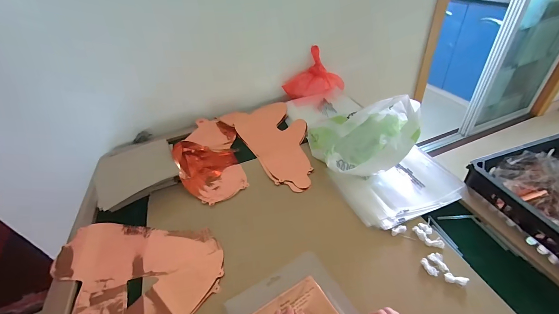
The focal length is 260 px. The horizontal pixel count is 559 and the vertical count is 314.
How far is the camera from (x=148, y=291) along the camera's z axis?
498mm

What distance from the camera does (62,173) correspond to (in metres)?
1.096

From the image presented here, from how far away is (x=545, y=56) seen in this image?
1743 millimetres

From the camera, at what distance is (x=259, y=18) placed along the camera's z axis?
86.1 cm

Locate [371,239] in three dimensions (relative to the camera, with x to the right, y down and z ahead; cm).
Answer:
(19.3, 17.2, 53.7)

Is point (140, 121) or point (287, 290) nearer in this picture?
point (287, 290)

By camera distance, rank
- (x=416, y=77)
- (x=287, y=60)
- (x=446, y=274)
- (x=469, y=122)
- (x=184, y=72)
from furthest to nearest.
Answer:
1. (x=469, y=122)
2. (x=416, y=77)
3. (x=287, y=60)
4. (x=184, y=72)
5. (x=446, y=274)

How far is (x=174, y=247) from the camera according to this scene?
1.851ft

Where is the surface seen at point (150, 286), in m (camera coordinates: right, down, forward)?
(-0.256, 0.257, 0.505)

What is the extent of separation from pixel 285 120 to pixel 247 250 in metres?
0.453

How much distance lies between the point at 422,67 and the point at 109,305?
1.482m

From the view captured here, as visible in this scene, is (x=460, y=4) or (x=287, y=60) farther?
(x=460, y=4)

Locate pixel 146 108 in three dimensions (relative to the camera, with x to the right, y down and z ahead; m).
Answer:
(-0.473, -0.173, 0.902)

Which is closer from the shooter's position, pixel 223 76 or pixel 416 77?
pixel 223 76

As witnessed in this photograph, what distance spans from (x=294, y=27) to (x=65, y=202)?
1216 mm

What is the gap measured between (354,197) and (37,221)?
1243mm

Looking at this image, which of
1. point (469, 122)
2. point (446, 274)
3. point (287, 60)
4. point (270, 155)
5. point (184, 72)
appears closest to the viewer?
point (446, 274)

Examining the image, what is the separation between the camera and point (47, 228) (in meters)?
1.055

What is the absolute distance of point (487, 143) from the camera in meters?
1.947

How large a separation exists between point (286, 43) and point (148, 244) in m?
0.787

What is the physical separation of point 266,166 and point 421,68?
1.027m

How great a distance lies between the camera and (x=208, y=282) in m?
0.499

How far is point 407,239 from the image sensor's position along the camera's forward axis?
0.522 metres
